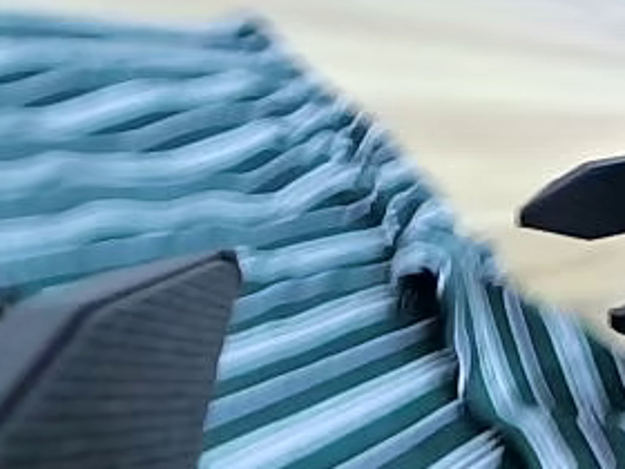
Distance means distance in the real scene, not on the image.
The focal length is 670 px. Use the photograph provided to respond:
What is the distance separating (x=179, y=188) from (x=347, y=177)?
78 mm

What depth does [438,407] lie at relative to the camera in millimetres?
236

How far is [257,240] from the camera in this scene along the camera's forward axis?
27.8 centimetres

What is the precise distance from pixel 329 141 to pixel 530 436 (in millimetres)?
173

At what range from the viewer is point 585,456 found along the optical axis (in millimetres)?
227

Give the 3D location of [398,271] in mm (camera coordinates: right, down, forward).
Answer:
(36, 15, 280)

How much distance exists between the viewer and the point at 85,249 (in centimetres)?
24.8

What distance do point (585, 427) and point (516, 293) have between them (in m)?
0.06

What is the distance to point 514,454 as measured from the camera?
0.23 meters

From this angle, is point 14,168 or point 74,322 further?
point 14,168

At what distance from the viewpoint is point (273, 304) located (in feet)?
0.84

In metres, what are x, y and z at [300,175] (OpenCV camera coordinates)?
(-0.005, -0.027, 0.315)

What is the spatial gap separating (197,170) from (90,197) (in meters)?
0.05

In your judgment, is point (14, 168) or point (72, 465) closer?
point (72, 465)

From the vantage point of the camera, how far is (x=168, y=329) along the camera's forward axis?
8.2cm

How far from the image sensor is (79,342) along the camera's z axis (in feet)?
0.21

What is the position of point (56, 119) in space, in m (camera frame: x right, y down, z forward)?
(-0.099, -0.046, 0.291)

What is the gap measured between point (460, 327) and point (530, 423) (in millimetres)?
45

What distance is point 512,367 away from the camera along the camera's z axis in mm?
252
